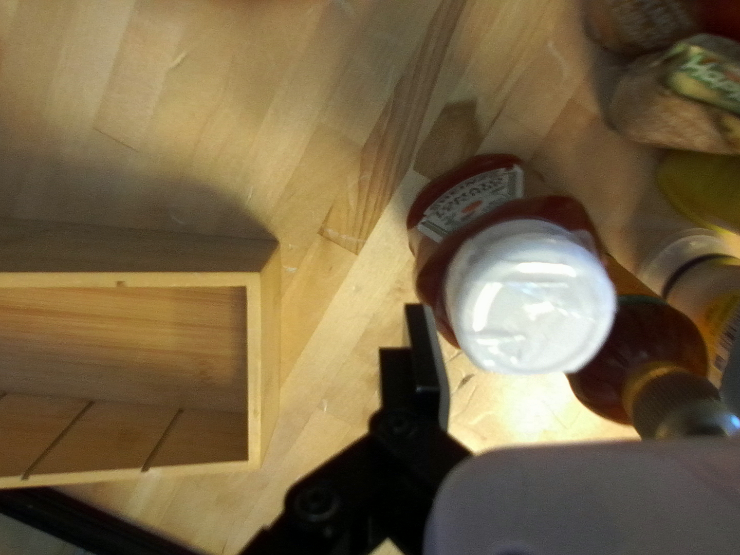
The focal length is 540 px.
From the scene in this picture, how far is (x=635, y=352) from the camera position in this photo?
0.693 ft

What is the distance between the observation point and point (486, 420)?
0.365 m

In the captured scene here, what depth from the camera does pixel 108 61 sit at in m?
0.296

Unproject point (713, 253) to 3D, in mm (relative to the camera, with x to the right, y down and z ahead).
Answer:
(188, -13, 298)

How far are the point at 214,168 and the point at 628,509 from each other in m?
0.288

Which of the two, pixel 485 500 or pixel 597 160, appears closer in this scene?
pixel 485 500

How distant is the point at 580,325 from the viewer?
17.7 centimetres

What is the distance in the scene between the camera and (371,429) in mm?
106

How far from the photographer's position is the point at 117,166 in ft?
1.034

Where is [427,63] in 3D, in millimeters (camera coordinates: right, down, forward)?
(31, -114, 291)

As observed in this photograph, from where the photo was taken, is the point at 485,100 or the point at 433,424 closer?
the point at 433,424

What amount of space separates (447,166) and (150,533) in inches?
13.95

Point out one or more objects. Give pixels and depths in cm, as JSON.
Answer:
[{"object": "red bottle", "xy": [530, 299], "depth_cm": 17.4}]

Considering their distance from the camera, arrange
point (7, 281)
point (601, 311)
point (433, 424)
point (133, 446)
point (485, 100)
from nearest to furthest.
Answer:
1. point (433, 424)
2. point (601, 311)
3. point (7, 281)
4. point (485, 100)
5. point (133, 446)

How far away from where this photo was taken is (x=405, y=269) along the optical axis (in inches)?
12.99

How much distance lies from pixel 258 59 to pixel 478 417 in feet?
0.858

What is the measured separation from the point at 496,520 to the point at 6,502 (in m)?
0.442

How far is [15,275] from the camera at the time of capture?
25.1cm
